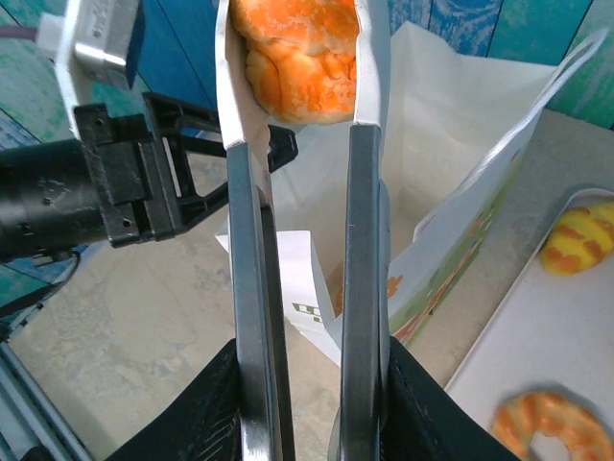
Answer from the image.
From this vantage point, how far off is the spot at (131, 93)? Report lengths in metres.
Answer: 0.550
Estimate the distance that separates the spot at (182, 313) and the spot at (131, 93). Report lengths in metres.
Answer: 0.330
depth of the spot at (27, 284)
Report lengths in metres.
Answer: 0.573
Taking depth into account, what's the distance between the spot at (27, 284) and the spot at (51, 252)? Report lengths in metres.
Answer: 0.492
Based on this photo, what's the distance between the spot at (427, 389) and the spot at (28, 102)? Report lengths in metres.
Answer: 0.558
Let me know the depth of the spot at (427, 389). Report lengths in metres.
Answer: 0.066
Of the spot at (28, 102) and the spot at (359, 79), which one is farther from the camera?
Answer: spot at (28, 102)
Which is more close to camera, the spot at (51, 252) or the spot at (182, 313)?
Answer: spot at (51, 252)
